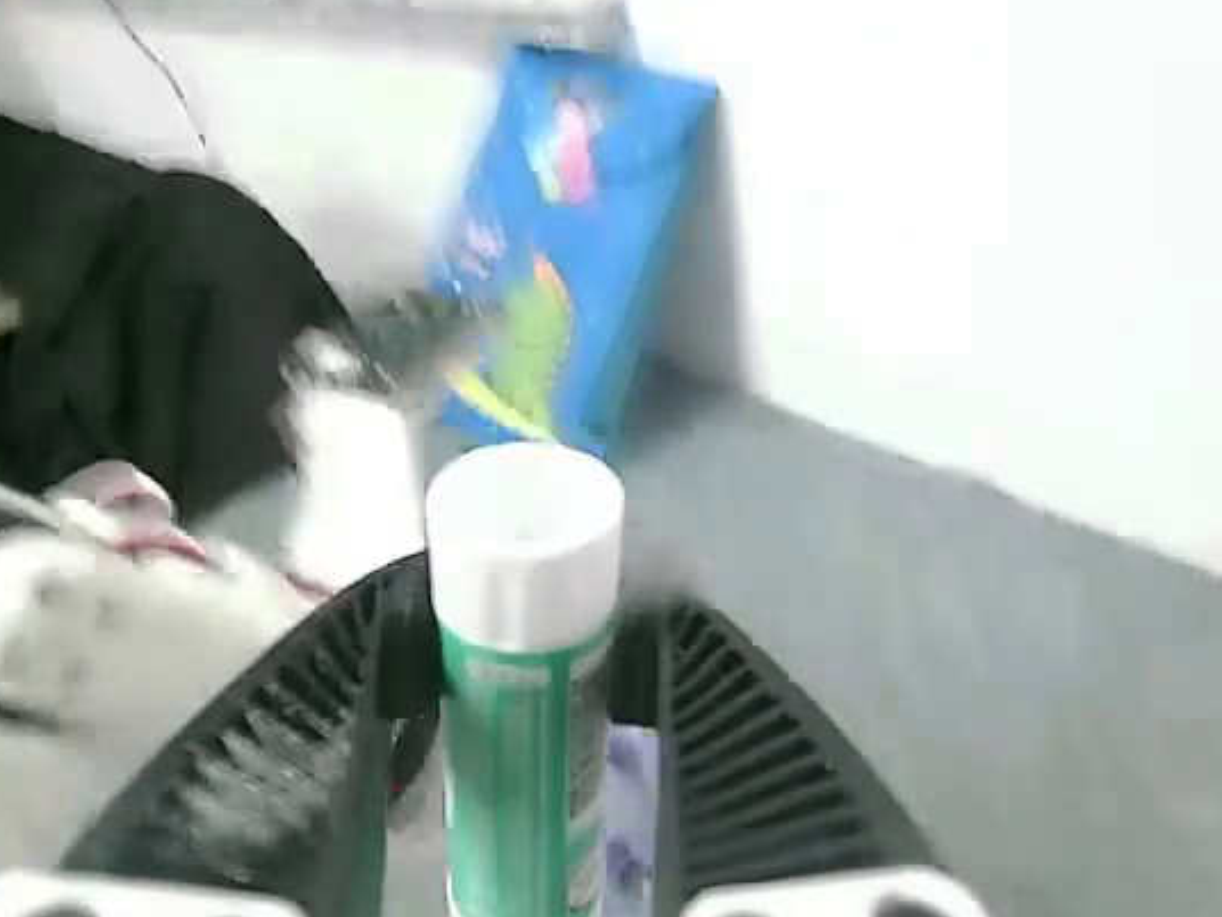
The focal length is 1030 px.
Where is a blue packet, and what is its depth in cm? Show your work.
Pixel: (568, 242)
Opposite edges: (507, 400), (622, 61)
Size in pixels = √((622 − 507)² + (400 − 61)²) = 358 px
Real size ≈ 23.7 cm
Depth = focal length × real size ÷ size in pixels = 1030 × 23.7 ÷ 358 = 68.2 cm
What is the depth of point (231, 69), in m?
1.22
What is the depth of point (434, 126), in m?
0.95
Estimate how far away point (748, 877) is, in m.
0.08
